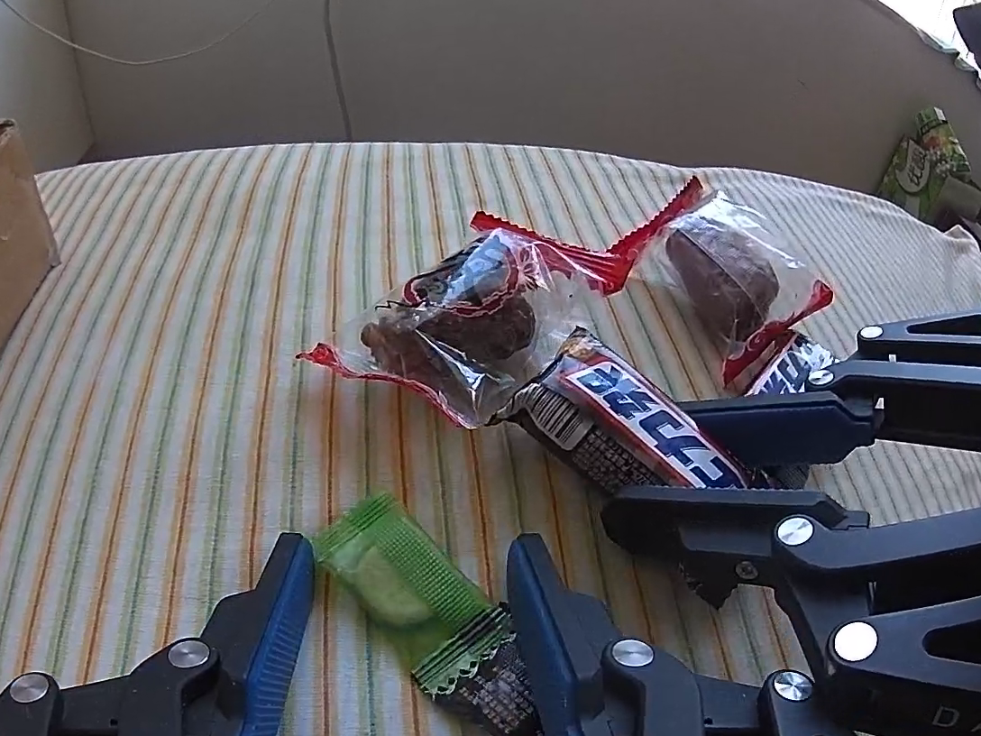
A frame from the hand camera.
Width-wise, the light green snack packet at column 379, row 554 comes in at 0.8 in.
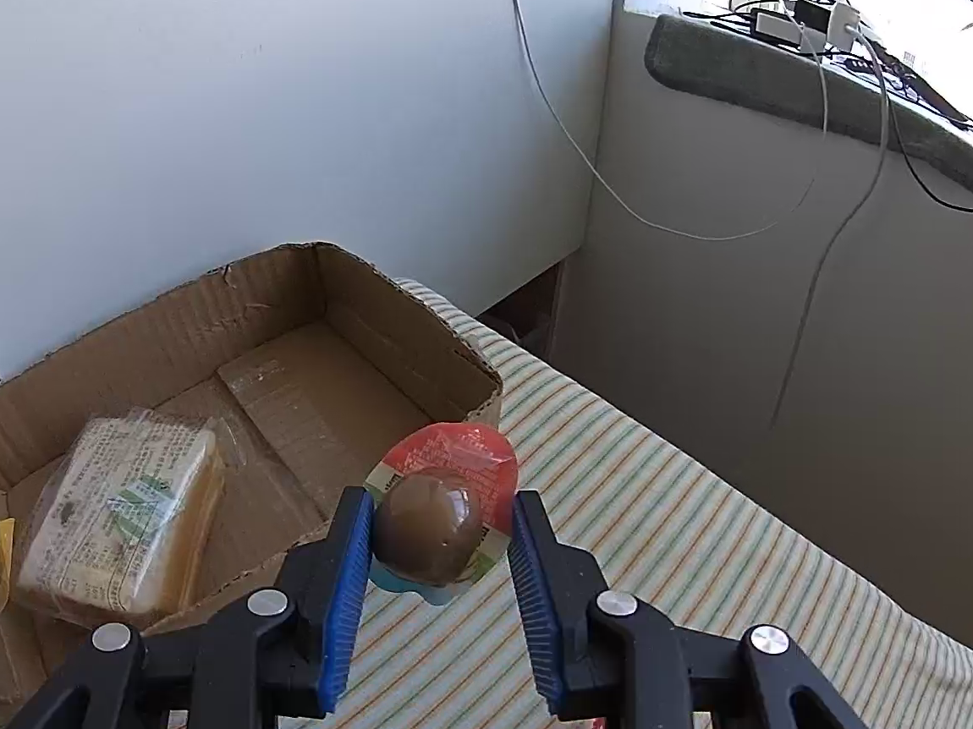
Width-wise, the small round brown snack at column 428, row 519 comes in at 0.9 in.
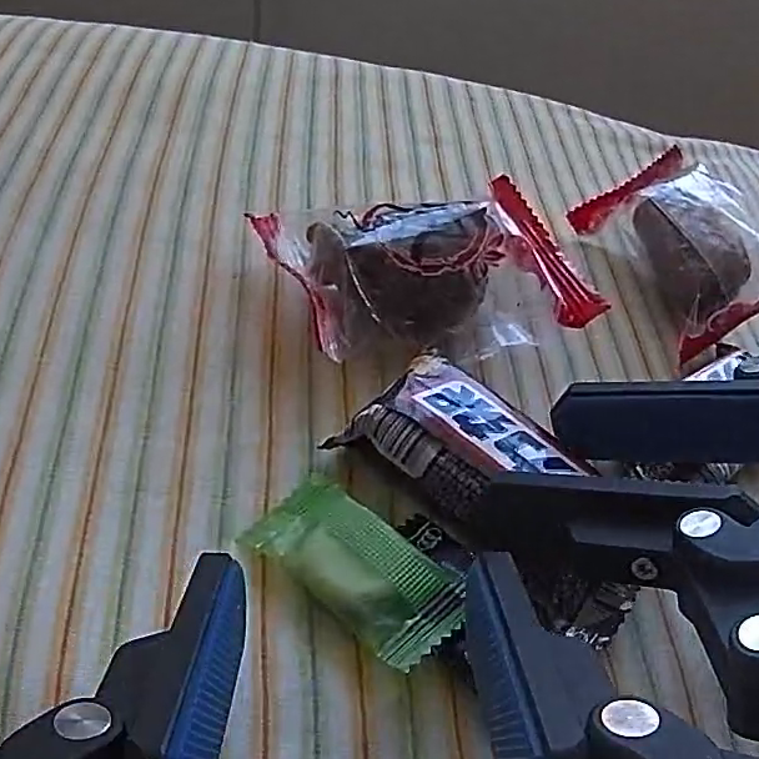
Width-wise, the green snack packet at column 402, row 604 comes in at 0.8 in.
